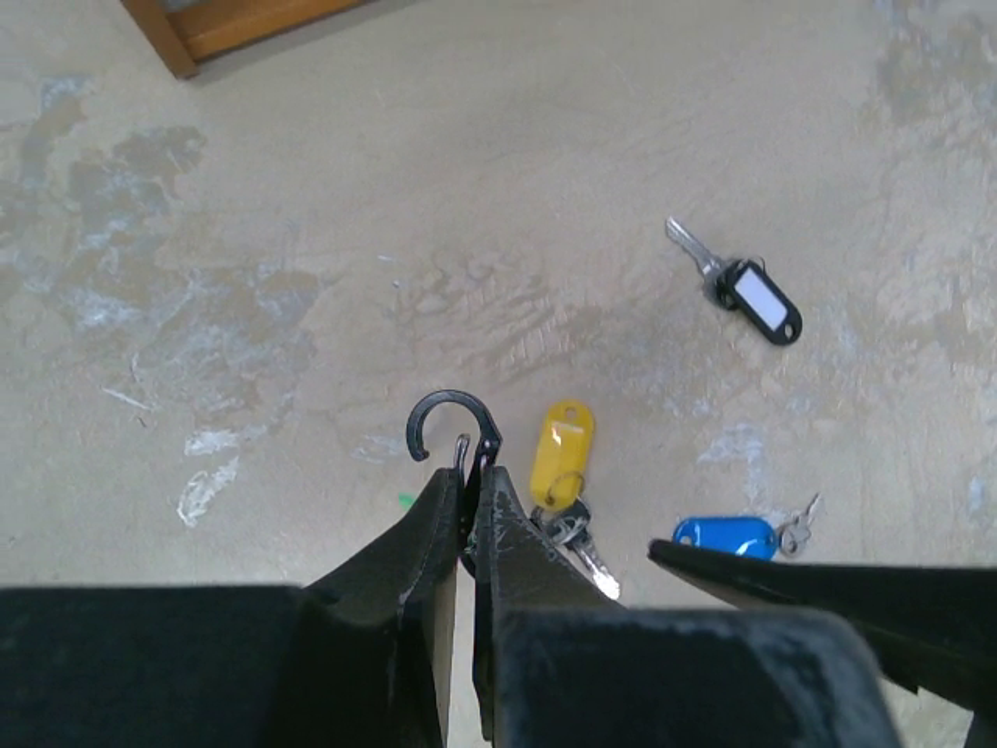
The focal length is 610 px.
The estimated length of the yellow-tagged key is 0.049 m.
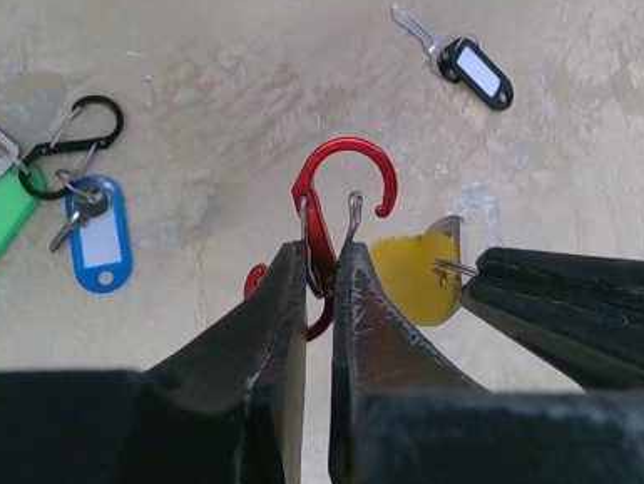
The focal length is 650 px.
The estimated length of the blue-tagged key at 99,238 is 0.048 m.
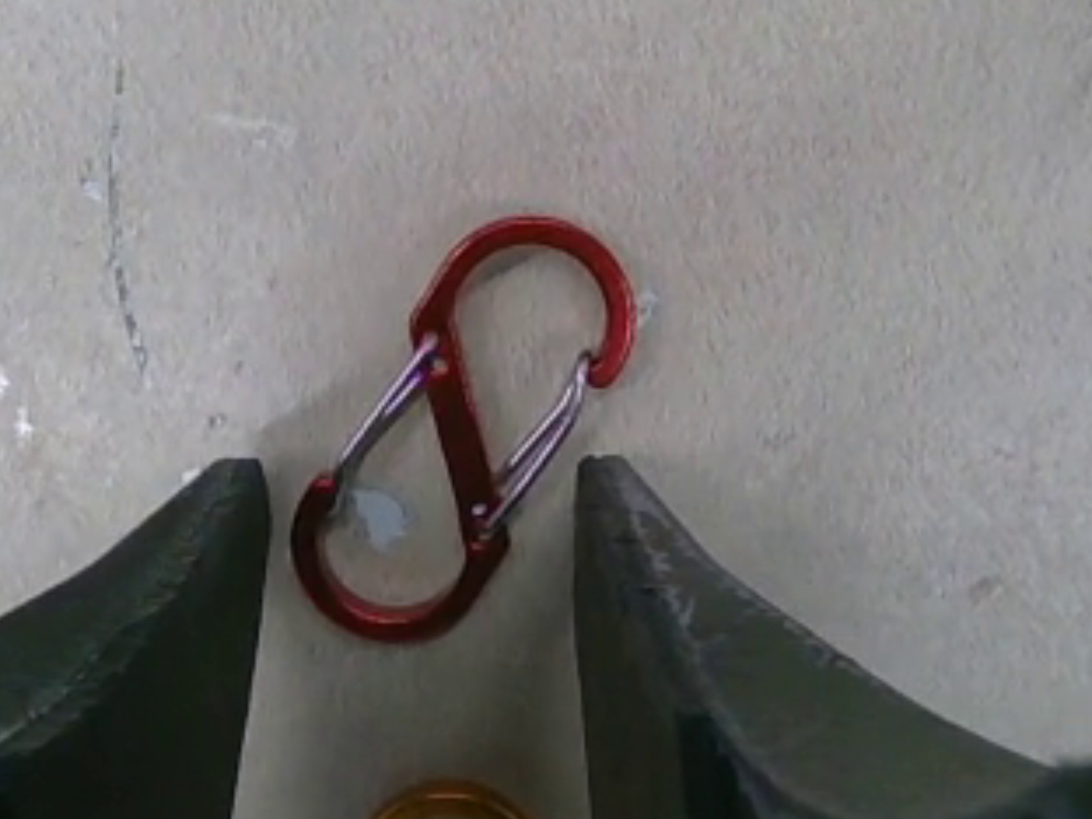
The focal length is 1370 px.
The estimated length of the red clip is 0.052 m.
